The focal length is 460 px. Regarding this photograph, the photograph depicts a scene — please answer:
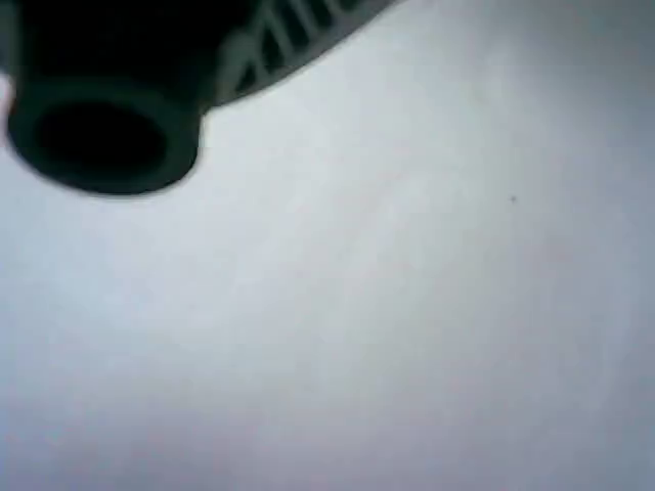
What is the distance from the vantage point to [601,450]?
252mm

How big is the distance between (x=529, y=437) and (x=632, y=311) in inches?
3.30

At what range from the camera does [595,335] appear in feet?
0.78

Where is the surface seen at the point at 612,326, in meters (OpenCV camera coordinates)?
(0.148, 0.045, 0.237)

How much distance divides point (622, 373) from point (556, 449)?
0.05 meters

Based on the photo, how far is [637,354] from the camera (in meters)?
0.24

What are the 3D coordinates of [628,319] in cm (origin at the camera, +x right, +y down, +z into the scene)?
(15.6, 4.1, 23.6)

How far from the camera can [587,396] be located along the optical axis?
0.801 feet

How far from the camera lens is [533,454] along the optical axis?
0.818 ft

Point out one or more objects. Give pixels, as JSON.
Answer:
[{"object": "black sleeve", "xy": [103, 132]}]

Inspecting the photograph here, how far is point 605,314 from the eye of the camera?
235mm

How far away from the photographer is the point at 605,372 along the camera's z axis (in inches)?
9.53

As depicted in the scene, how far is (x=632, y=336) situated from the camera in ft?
0.78
